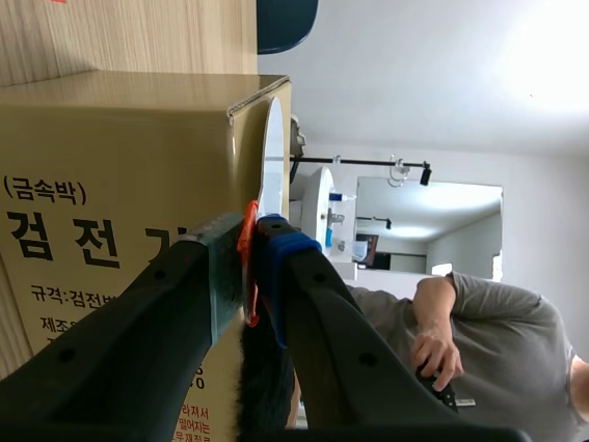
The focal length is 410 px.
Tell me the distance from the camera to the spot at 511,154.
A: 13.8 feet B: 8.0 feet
B
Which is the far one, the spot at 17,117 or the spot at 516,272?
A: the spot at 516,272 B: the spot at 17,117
A
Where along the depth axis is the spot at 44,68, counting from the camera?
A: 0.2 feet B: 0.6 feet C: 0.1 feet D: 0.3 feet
B
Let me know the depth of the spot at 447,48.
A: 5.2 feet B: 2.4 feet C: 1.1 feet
A
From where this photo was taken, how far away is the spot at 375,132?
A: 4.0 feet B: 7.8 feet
B
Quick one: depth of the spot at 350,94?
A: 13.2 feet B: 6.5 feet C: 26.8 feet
B
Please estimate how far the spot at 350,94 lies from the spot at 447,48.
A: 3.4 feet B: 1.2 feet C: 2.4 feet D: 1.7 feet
D
